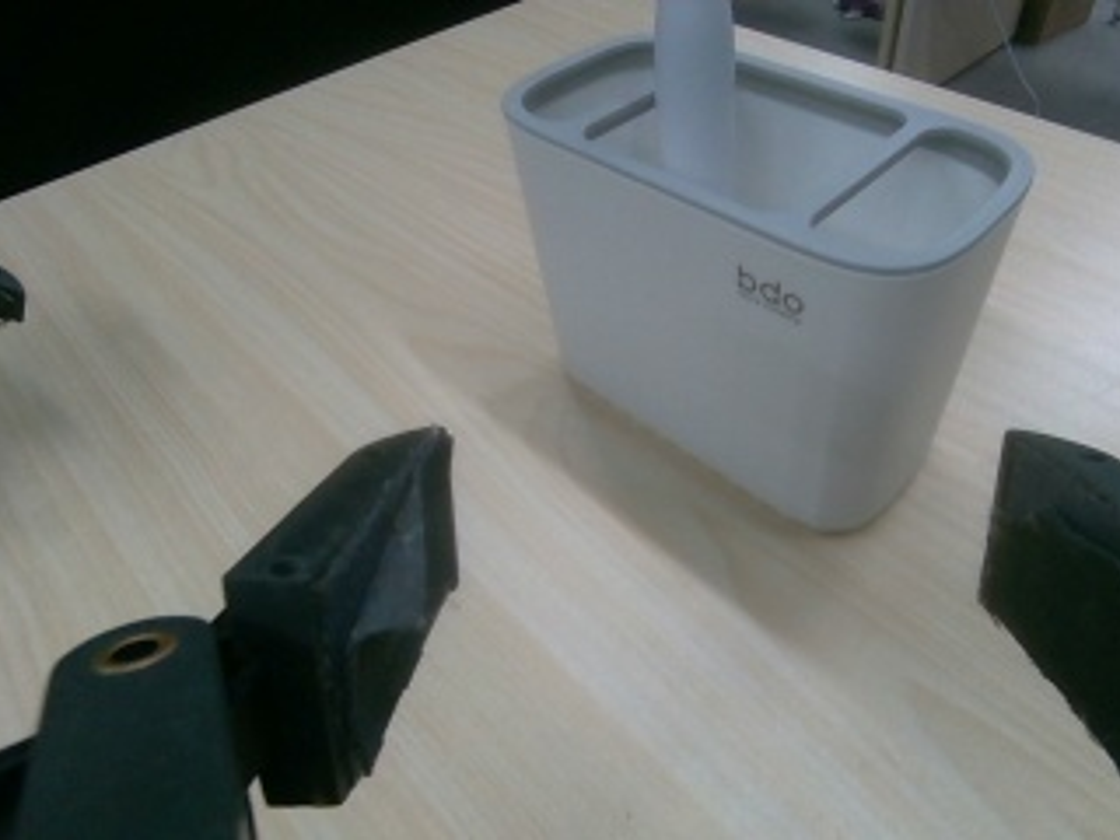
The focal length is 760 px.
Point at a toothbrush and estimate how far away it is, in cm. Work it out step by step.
Location: (680, 113)
Edges: (656, 98), (733, 98)
Size in pixels = 733 - 656 = 77 px
True size ≈ 2.2 cm
Distance = focal length * true size / size in pixels = 760 * 2.2 / 77 = 21.7 cm
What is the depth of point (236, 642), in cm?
6.5
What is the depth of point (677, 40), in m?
0.207
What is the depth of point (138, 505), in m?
0.278
